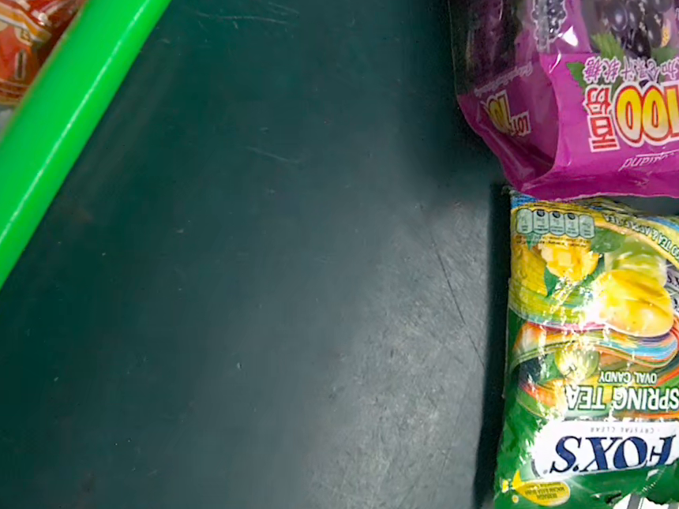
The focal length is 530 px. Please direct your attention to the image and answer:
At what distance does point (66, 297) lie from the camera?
0.226 meters

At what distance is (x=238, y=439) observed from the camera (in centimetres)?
23.9

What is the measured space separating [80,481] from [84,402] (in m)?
0.030

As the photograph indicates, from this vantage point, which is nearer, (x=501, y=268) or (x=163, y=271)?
(x=163, y=271)

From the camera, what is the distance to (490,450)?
10.60 inches

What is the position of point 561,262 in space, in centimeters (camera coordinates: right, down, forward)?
(11.2, 0.4, 25.4)

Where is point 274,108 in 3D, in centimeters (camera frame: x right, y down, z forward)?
(-2.9, -6.3, 24.9)

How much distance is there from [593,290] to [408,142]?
0.116 metres

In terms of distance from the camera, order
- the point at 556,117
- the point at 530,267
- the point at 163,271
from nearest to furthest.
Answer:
the point at 556,117
the point at 163,271
the point at 530,267

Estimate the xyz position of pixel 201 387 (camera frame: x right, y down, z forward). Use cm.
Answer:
(-5.8, 5.4, 23.6)

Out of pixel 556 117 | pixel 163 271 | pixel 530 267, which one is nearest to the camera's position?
pixel 556 117

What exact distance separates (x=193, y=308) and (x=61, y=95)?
114 millimetres

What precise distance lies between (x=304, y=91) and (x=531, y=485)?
21.0cm

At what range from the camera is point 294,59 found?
0.252 meters

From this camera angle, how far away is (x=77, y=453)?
0.224m

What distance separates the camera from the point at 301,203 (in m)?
0.251

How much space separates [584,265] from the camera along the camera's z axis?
255 millimetres

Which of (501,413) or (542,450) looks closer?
(542,450)

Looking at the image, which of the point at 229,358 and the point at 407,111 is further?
the point at 407,111

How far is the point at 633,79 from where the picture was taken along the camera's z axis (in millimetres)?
225

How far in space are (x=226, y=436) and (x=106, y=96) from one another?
145 mm

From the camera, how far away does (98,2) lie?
0.475ft

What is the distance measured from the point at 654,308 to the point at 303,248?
0.595ft
